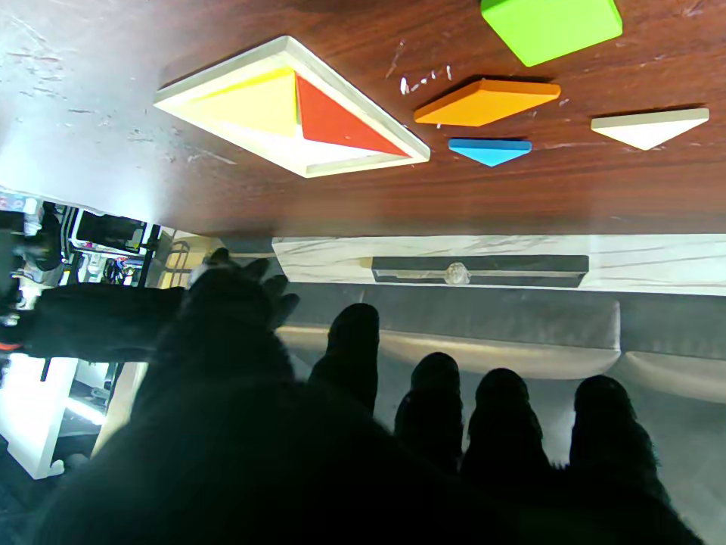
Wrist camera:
**Question:** Which has the larger distance to the camera, the surface at (435, 241) or the surface at (277, 101)?
1: the surface at (435, 241)
2: the surface at (277, 101)
**Answer:** 1

**Question:** Okay, the cream triangle seen at (648, 126) versus the surface at (477, 207): which one's closer to the camera?
1: the cream triangle seen at (648, 126)
2: the surface at (477, 207)
**Answer:** 1

**Question:** What's the distance from my viewpoint to the surface at (214, 362)?
1: 4.4 in
2: 10.9 in
3: 2.8 in
4: 6.9 in
**Answer:** 3

